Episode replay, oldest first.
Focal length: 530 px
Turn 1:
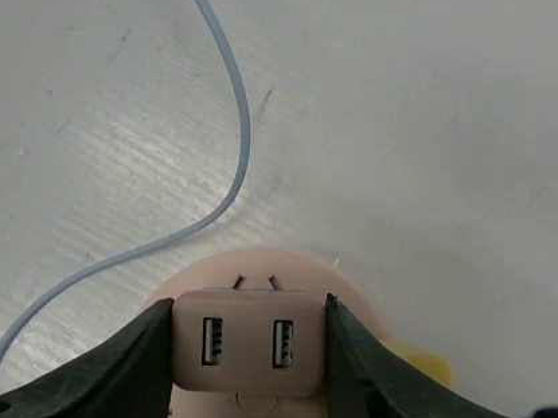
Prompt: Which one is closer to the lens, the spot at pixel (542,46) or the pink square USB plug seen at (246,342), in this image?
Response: The pink square USB plug seen at (246,342)

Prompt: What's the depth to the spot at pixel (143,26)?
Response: 22.1 cm

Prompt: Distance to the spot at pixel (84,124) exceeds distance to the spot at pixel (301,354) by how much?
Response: 8.3 cm

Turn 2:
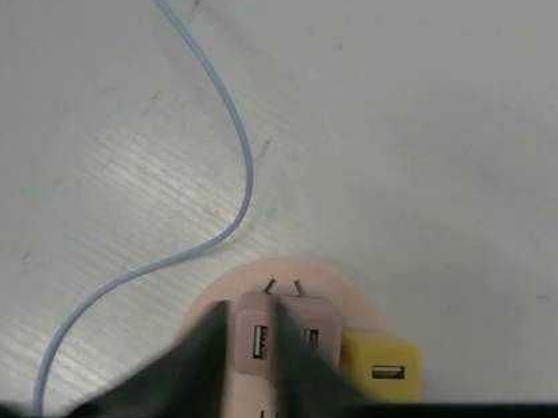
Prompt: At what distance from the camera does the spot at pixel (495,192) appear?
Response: 27.8 cm

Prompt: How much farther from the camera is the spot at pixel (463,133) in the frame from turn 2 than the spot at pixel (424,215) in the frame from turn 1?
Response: 6.7 cm

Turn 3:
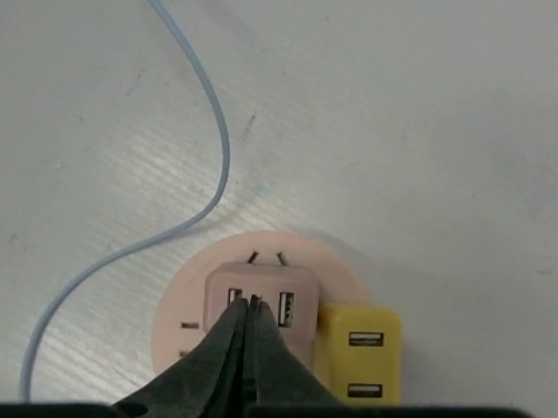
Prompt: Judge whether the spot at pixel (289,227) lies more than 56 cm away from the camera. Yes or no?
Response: No

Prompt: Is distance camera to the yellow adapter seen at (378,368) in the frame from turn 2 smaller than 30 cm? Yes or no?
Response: Yes

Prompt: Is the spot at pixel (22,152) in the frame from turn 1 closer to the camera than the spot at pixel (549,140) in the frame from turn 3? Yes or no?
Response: Yes

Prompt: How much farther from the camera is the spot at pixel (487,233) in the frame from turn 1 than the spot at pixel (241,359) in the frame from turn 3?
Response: 11.4 cm

